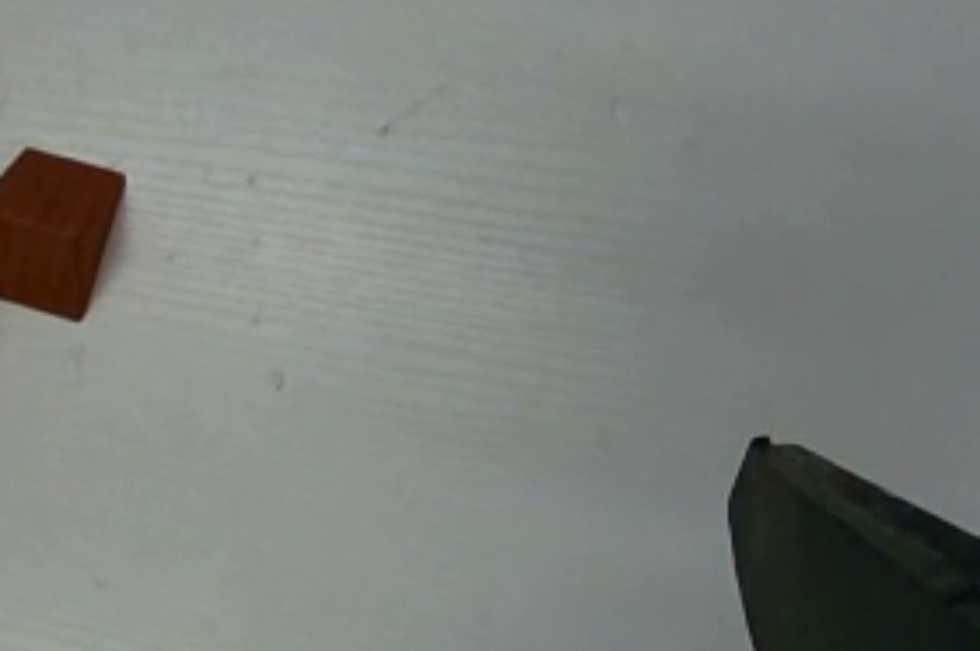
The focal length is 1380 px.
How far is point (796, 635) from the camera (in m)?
0.128
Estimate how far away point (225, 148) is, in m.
0.353
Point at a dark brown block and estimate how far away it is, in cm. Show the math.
Pixel: (50, 211)
Edges: (18, 303), (62, 160)
Size in the image = √((62 - 18)² + (303 - 160)²) = 150 px
Real size ≈ 3.8 cm
Depth = focal length · real size / size in the image = 1380 · 3.8 / 150 = 35.0 cm
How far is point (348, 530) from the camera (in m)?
0.338
